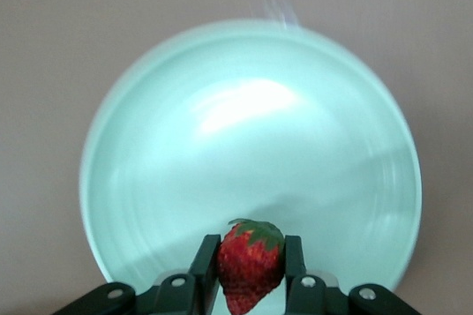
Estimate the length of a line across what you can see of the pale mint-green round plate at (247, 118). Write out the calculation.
True span: about 19.3 cm
Edges: (83, 156), (416, 156)
Apparent span = 416 - 83 = 333 px
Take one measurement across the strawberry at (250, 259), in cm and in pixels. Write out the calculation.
True span: about 3.7 cm
Edges: (250, 220), (250, 309)
Apparent span = 309 - 220 = 89 px
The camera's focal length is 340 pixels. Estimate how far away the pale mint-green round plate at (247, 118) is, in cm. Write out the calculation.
Distance from the camera = focal length * true span / apparent span = 340 * 19.3 / 333 = 19.7 cm
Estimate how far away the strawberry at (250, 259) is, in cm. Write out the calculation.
Distance from the camera = focal length * true span / apparent span = 340 * 3.7 / 89 = 14.1 cm
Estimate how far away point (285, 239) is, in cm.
15.5
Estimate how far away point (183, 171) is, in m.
0.218
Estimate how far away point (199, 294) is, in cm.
12.3
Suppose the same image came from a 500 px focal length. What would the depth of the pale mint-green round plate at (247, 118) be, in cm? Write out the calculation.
Distance from the camera = focal length * true span / apparent span = 500 * 19.3 / 333 = 29.0 cm
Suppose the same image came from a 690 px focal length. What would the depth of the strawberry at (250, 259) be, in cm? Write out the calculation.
Distance from the camera = focal length * true span / apparent span = 690 * 3.7 / 89 = 28.7 cm
